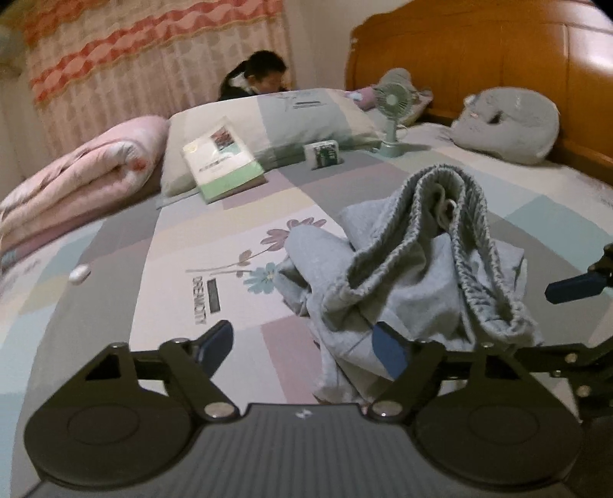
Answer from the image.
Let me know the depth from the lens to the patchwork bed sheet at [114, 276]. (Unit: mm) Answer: ~462 millimeters
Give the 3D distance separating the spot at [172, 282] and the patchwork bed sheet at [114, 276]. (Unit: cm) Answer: ~16.8 centimeters
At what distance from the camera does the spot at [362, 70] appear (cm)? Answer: ~139.5 centimeters
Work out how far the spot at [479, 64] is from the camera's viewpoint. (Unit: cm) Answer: ~69.6 centimeters
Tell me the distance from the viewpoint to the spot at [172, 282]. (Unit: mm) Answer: ~412 millimeters
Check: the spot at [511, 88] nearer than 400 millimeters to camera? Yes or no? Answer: no
